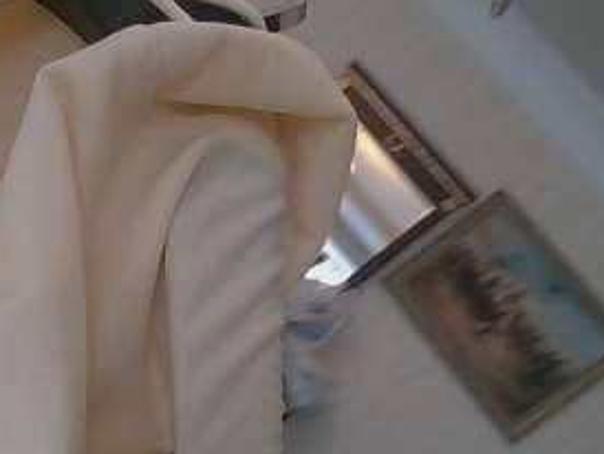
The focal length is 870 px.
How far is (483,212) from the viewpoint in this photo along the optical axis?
3.142 m

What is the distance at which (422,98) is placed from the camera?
3232mm

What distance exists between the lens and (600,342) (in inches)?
120.73

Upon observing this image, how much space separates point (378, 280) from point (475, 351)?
40.9 centimetres

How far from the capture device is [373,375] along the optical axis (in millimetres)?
3053

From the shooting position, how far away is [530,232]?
10.272 ft

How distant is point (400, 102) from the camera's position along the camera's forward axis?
3228 millimetres

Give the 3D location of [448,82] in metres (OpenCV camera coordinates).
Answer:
(0.514, -0.515, 3.239)

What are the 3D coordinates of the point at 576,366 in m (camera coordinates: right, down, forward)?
(0.920, 0.479, 3.045)

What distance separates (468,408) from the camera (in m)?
3.036

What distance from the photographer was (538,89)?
324.8 centimetres

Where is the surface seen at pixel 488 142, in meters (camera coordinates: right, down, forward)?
(0.647, -0.296, 3.199)

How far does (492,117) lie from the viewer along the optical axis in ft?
10.542

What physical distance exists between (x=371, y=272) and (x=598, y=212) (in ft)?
2.639
